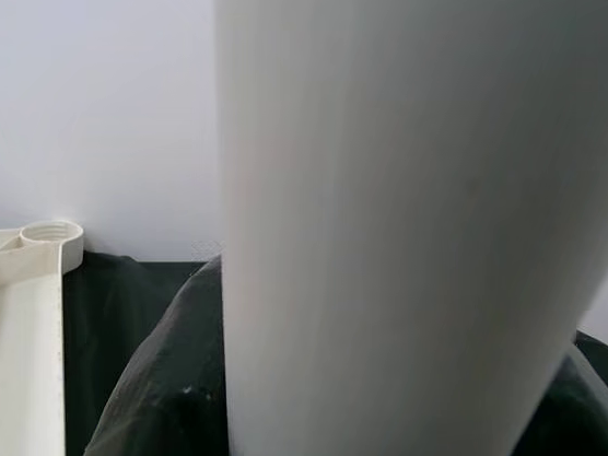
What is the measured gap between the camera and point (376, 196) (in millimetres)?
49

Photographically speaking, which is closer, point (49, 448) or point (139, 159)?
point (49, 448)

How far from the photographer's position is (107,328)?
1.237ft

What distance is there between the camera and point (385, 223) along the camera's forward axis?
49mm

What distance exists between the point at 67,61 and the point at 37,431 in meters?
0.355

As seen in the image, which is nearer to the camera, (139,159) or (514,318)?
(514,318)

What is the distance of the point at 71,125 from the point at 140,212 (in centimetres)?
11.7

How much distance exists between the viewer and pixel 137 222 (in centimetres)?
50.5

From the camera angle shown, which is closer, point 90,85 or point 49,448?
point 49,448

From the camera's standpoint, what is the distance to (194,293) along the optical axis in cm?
7.2

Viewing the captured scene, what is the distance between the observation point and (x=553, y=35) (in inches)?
1.67

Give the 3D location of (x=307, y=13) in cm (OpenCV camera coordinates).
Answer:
(0.0, -2.3, 4.7)

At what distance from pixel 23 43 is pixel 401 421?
0.519 metres

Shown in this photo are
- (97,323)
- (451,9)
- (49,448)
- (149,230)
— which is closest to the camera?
(451,9)

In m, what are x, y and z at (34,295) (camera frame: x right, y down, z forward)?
(-0.232, 0.058, 0.375)

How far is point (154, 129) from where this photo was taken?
1.552 feet

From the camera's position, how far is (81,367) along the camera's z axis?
324 mm

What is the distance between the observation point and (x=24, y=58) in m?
0.436

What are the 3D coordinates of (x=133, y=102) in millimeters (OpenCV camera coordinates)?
(-181, -133, 461)

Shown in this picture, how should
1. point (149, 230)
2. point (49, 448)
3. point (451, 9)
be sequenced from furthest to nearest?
1. point (149, 230)
2. point (49, 448)
3. point (451, 9)

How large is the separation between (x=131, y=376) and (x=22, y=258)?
0.430 m

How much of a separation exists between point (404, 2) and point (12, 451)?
0.961 ft

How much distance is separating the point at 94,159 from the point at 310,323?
48.7 centimetres
